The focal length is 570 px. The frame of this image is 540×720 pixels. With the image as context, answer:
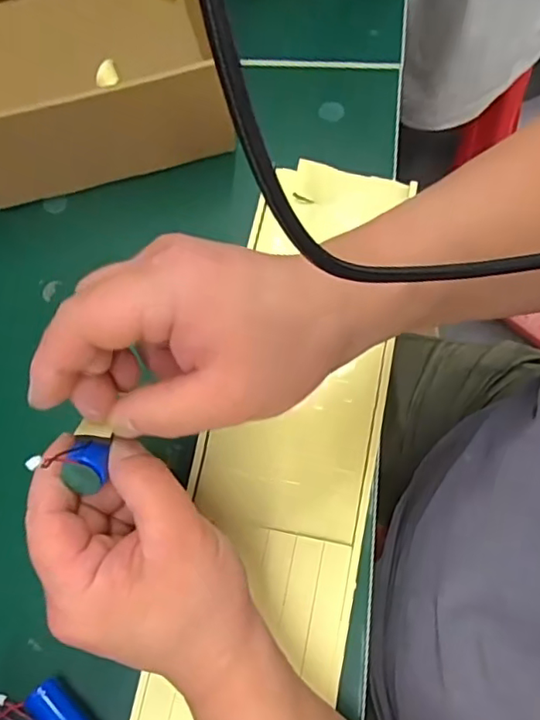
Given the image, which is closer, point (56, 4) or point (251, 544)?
point (251, 544)

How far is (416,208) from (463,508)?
163 millimetres

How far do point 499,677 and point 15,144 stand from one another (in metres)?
0.395

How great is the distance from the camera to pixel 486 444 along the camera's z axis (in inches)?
13.32

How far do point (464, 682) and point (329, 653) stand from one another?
0.069 metres

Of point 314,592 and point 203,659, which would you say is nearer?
point 203,659

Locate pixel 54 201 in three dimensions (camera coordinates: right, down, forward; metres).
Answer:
(-0.149, -0.105, 0.403)

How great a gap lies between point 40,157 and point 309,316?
254 mm

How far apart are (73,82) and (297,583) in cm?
37.8

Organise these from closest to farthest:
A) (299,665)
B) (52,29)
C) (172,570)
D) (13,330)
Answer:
1. (172,570)
2. (299,665)
3. (13,330)
4. (52,29)

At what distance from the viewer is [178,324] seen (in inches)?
7.96

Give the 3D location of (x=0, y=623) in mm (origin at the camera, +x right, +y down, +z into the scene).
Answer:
(-150, 147, 295)

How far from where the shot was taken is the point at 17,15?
0.467m

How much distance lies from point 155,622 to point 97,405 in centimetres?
8.9

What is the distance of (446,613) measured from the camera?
293 millimetres

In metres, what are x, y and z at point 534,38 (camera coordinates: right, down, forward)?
(0.265, -0.317, 0.632)

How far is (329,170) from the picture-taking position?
1.285ft

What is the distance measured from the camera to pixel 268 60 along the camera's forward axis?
0.443 m

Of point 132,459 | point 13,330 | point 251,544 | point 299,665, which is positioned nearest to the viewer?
point 132,459

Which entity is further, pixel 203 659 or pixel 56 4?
pixel 56 4

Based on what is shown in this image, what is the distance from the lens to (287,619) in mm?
281

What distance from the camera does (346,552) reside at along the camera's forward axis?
297mm

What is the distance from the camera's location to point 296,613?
0.926ft
